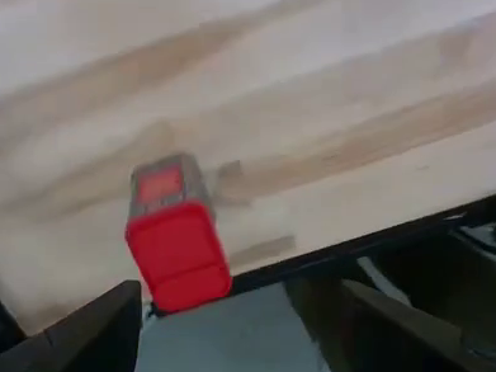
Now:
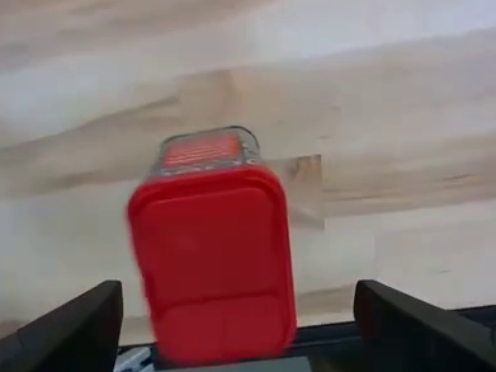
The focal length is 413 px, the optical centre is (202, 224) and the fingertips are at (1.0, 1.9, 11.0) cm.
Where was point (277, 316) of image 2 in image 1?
[219, 276]
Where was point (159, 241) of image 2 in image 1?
[146, 251]
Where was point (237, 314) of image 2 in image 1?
[197, 279]
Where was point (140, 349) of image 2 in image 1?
[145, 307]
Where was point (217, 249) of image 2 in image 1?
[179, 248]
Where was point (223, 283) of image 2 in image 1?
[186, 265]
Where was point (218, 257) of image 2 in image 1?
[180, 252]
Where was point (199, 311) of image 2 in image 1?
[176, 281]
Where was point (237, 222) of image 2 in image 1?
[187, 232]
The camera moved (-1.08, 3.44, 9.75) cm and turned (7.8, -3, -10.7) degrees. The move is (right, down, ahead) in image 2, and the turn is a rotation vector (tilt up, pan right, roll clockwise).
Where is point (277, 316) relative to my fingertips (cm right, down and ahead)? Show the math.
Match in image 1: (219, 276)
Lens distortion: small
Corrected for the turn = (219, 276) rotated by (-7.8, 3, 10.7) degrees = (226, 339)
Parallax in x = 226 - 277 = -51 px
Pixels from centre = 226 - 202 = 24 px
Depth = (focal length · move right - pixels from centre · move ahead) / parallax = (413 · (-1.08) - 24 · 9.75) / (-51) = (-446.04 - 234) / (-51) = -680.04 / (-51) = 13.3 cm
Right of the camera = (x - centre x) · depth / focal length = (277 - 202) · 13.3 / 413 = 2.4 cm
Down from the camera = (y - centre y) · depth / focal length = (316 - 224) · 13.3 / 413 = 3.0 cm
From the fingertips = (right, down, depth) - fingertips = (2.4, 3.0, 13.3) - (1.0, 1.9, 11.0) = (1.4, 1.1, 2.3) cm
If I closed now, would that point be between the fingertips? no
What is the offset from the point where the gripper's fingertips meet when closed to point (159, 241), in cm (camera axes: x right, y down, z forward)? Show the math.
Match in image 1: (146, 251)
Lens distortion: small
Corrected for the turn = (146, 251) rotated by (-7.8, 3, 10.7) degrees = (158, 299)
Parallax in y = 299 - 241 = 58 px
Pixels from centre = 299 - 224 = 75 px
Depth = (focal length · move down - pixels from centre · move ahead) / parallax = (413 · 3.44 - 75 · 9.75) / 58 = (1420.72 - 731.25) / 58 = 689.47 / 58 = 11.9 cm
Right of the camera = (x - centre x) · depth / focal length = (159 - 202) · 11.9 / 413 = -1.2 cm
Down from the camera = (y - centre y) · depth / focal length = (241 - 224) · 11.9 / 413 = 0.5 cm
From the fingertips = (right, down, depth) - fingertips = (-1.2, 0.5, 11.9) - (1.0, 1.9, 11.0) = (-2.2, -1.4, 0.9) cm
If I closed now, would that point be between the fingertips? maybe
